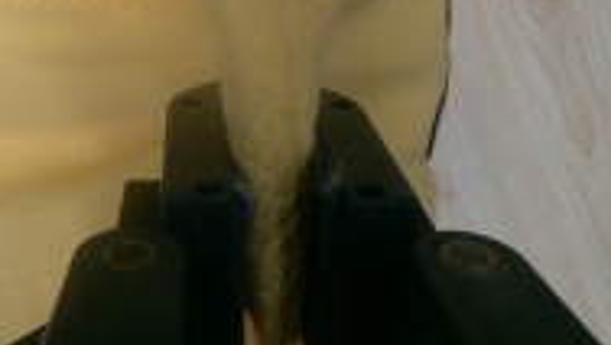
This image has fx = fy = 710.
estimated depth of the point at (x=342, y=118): 10 centimeters
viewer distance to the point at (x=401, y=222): 8 centimeters
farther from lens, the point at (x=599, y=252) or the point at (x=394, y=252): the point at (x=599, y=252)
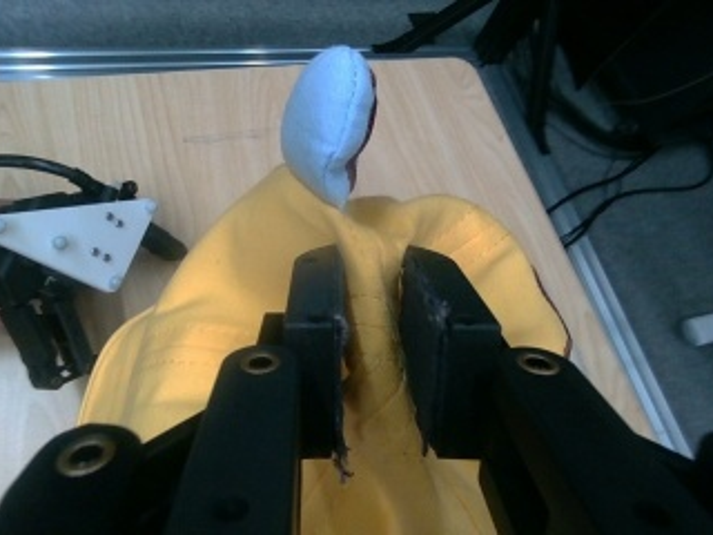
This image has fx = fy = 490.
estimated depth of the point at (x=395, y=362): 9 centimeters
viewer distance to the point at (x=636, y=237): 140 centimeters
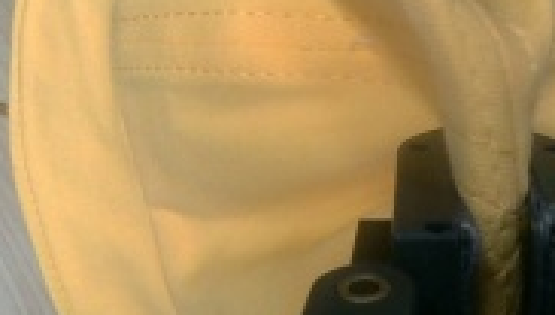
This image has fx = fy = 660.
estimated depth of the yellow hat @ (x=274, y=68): 15 centimeters
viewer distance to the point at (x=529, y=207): 9 centimeters
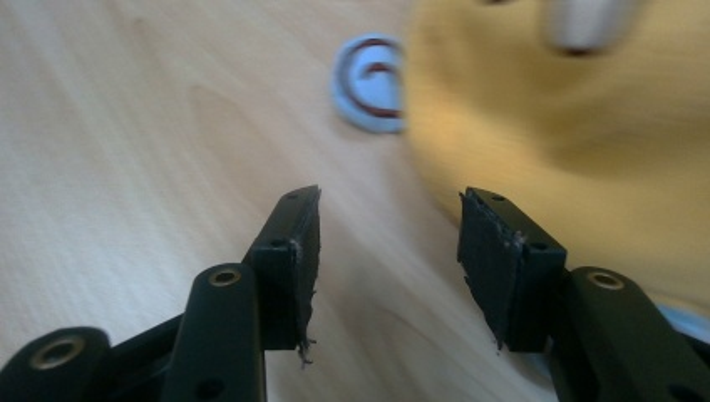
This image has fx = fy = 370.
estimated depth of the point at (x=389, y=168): 15 centimeters
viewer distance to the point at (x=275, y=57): 18 centimeters
